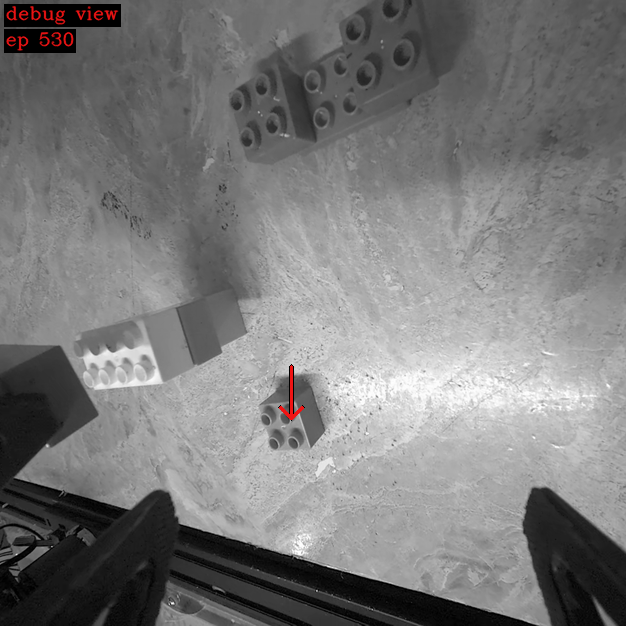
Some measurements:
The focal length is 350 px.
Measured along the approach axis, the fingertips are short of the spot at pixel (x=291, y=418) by 10.4 cm.
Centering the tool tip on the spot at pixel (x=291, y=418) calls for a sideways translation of 3.4 cm to the left.
